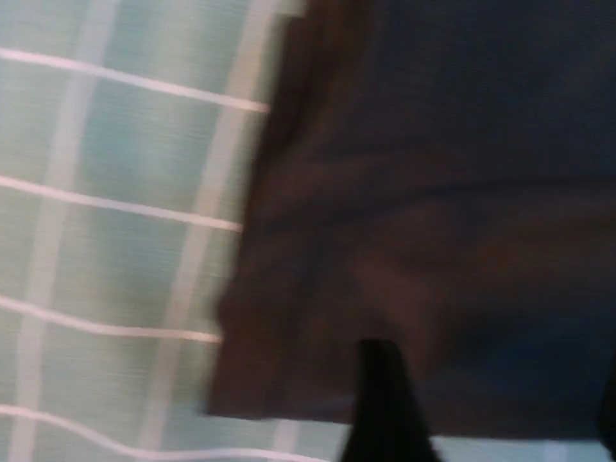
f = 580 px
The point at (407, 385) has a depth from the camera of 9.9 cm.
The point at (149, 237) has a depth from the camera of 18.0 cm.
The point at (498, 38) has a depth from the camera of 16.4 cm.
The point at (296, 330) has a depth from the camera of 17.6 cm.
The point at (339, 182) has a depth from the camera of 16.8 cm.
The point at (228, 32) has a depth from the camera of 17.2 cm.
